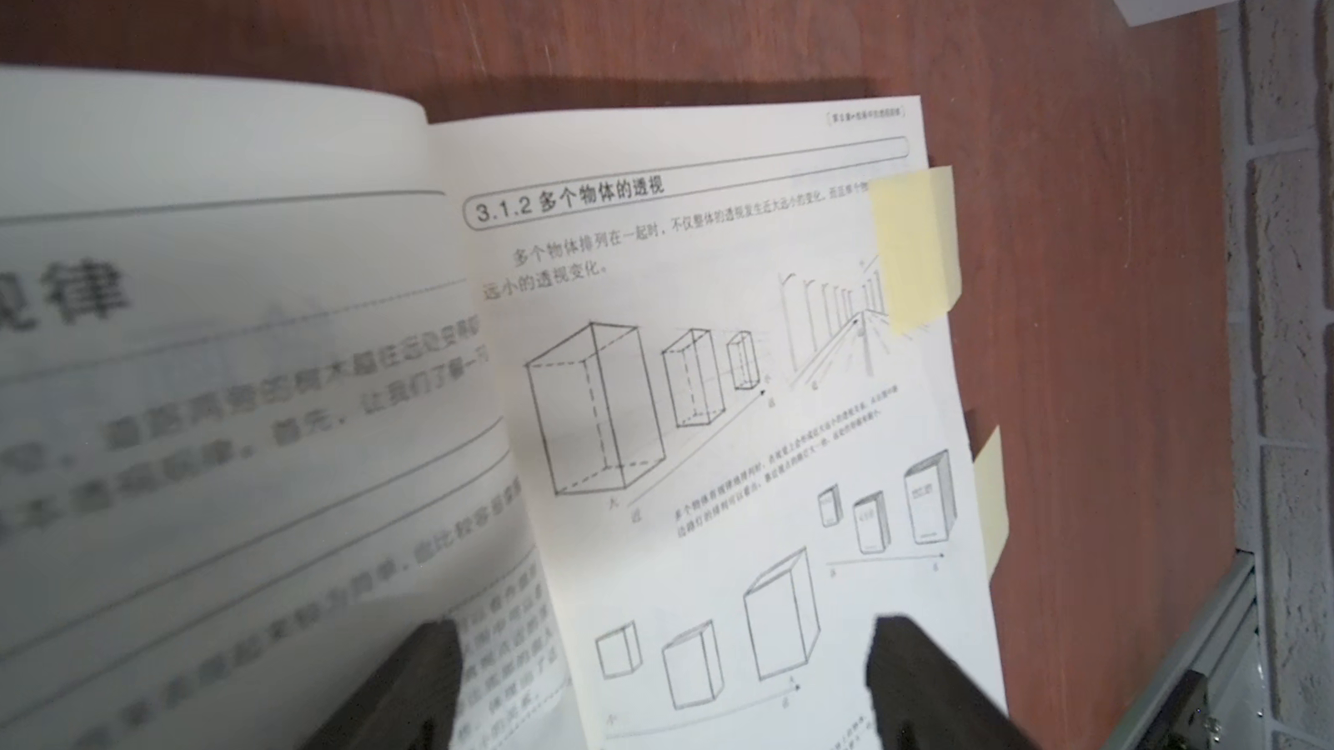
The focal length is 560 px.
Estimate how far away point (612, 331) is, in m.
0.14
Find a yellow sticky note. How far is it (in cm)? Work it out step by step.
Location: (912, 198)
Edge pixels: (909, 173), (930, 320)
Span in pixels = sqrt((930 - 909)^2 + (320 - 173)^2) = 148 px
Actual span ≈ 5.3 cm
Depth = focal length * actual span / span in pixels = 560 * 5.3 / 148 = 20.1 cm
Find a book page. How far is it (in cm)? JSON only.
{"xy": [740, 432], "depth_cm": 15.9}
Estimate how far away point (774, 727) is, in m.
0.17
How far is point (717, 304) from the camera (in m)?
0.15
